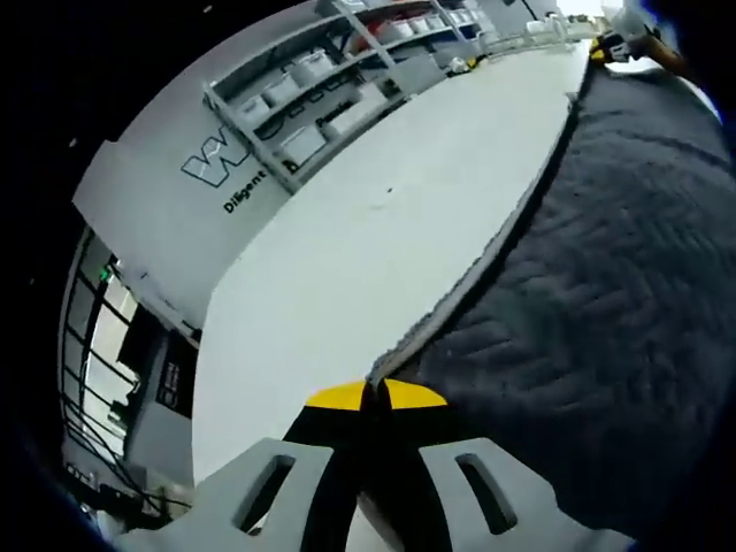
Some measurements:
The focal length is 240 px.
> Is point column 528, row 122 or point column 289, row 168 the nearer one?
Point column 528, row 122, it seems.
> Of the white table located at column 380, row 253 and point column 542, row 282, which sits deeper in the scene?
That's the white table located at column 380, row 253.
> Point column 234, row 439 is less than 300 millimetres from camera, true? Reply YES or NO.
YES
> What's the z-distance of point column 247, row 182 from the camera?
Somewhere near 2065 millimetres.
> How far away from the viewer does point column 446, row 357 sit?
Around 116 millimetres.
